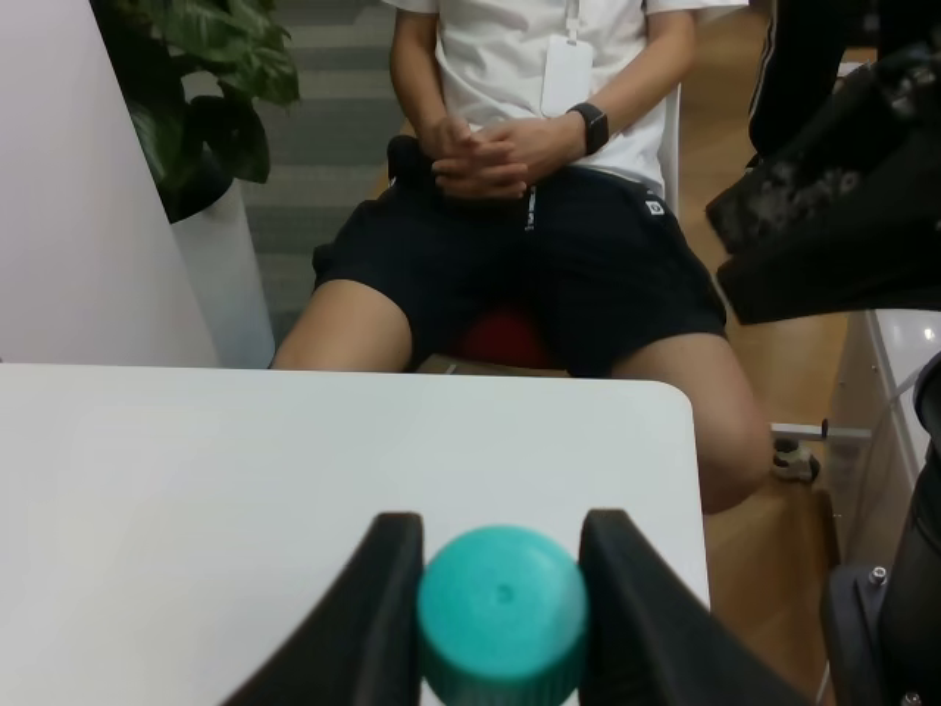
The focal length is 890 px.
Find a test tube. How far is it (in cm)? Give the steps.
Location: (500, 612)
Edges: (418, 615), (587, 615)
Size in the image = 587 - 418 = 169 px
Physical size ≈ 2.0 cm
Depth = focal length · physical size / size in the image = 890 · 2.0 / 169 = 10.5 cm
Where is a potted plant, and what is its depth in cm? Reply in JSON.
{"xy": [193, 103], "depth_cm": 144.5}
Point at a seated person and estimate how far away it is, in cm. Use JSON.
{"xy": [530, 221], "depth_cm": 109.4}
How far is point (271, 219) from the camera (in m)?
2.305
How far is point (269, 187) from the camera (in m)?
2.442
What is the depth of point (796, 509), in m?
1.558
